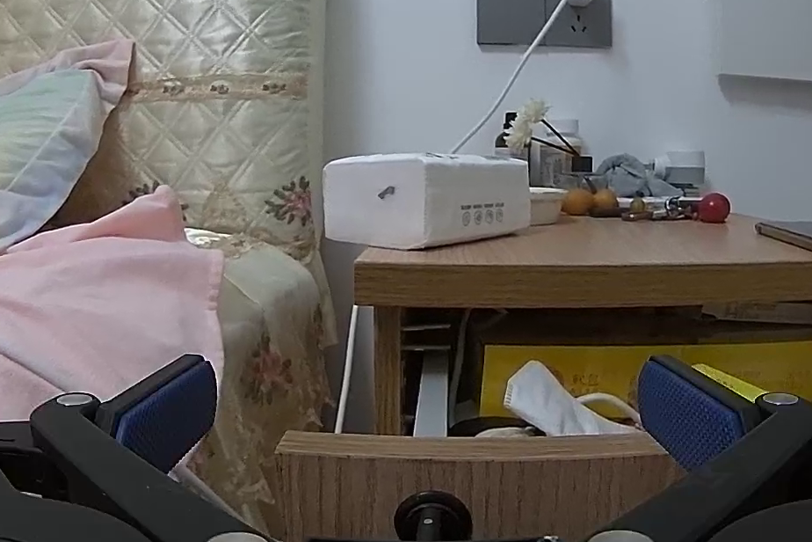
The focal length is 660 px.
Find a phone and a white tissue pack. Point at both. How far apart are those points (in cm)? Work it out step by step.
Phone: at (808, 233), depth ≈ 40.3 cm
White tissue pack: at (387, 198), depth ≈ 40.6 cm
Offset across the image ≈ 28.9 cm
Depth offset = 40.6 − 40.3 = 0.3 cm
Straight-line distance = √(offset across the image² + depth offset²) = √(28.9² + 0.3²) = 28.9 cm
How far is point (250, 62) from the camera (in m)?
0.665
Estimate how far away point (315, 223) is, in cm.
70.5
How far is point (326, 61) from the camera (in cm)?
79.1
